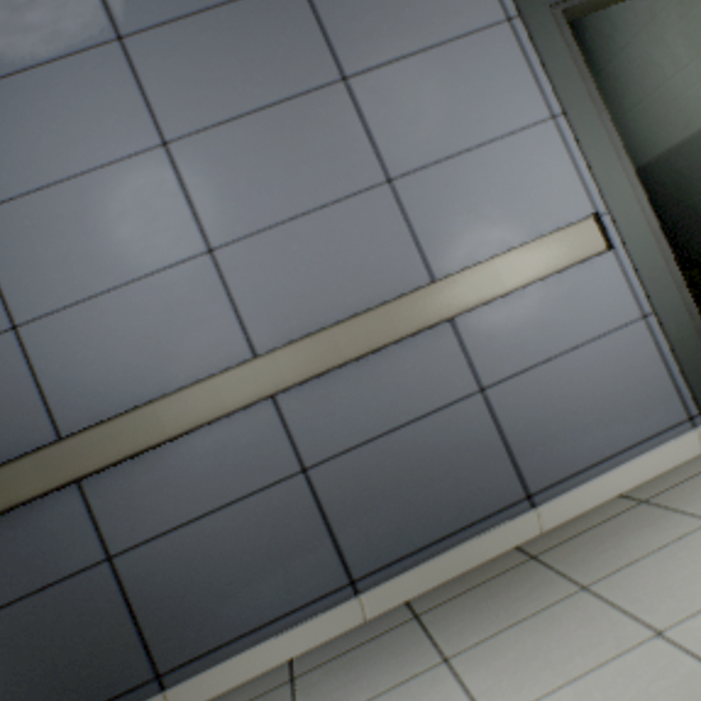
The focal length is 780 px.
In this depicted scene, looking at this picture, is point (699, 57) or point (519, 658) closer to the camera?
point (519, 658)

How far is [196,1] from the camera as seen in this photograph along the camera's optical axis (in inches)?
130

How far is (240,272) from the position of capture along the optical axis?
324 cm

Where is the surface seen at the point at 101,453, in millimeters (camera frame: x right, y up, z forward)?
(-952, -386, 3088)

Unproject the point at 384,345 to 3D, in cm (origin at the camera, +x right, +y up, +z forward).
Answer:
(15, 3, 322)

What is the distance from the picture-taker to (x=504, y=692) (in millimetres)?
2111

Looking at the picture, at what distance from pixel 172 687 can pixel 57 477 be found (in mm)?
917

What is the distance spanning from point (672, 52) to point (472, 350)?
4.40 meters

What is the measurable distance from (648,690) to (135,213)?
249 cm

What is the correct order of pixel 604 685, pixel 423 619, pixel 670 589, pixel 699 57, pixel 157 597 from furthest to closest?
pixel 699 57 → pixel 157 597 → pixel 423 619 → pixel 670 589 → pixel 604 685

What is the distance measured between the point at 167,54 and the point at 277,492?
1876 mm

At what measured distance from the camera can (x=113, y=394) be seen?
10.4ft

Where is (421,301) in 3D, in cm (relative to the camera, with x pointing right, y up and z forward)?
(30, 21, 325)

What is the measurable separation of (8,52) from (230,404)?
1704 millimetres

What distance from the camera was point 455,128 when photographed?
3372 mm

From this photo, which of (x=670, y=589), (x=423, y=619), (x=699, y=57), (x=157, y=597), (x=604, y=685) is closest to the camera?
(x=604, y=685)

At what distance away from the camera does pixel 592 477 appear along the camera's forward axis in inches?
131

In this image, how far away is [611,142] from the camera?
134 inches

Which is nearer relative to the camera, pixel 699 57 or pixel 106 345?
pixel 106 345

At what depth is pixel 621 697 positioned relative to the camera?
1836 mm

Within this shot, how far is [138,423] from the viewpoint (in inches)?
122

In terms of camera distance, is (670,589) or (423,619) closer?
(670,589)

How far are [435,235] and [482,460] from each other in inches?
38.4
